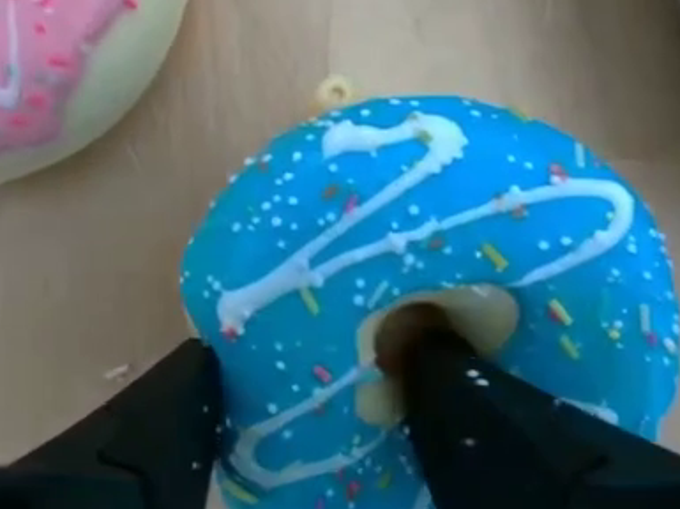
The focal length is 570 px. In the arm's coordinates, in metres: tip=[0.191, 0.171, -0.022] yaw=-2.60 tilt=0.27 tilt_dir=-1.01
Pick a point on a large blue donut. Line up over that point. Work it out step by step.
Large blue donut: at (431, 304)
Going straight down, the gripper lands at: (312, 350)
Gap right in the picture: about 0.017 m
Gap up in the picture: about 0.012 m
Picture right, in the arm's axes = (cos(yaw), sin(yaw)) = (cos(-2.60), sin(-2.60)) = (-0.857, -0.516)
Picture up, in the arm's axes = (-sin(yaw), cos(yaw)) = (0.516, -0.857)
Move = gap right * picture right + gap up * picture up = 0.017 * (-0.857, -0.516) + 0.012 * (0.516, -0.857) = (-0.008, -0.019) m
Target = tip + move = (0.191, 0.171) + (-0.008, -0.019) = (0.183, 0.152) m
Distance to move = sqrt((-0.008)^2 + (-0.019)^2) = 0.021 m
Already lined up (within 0.02 m)? 0.021 >= 0.02, so no
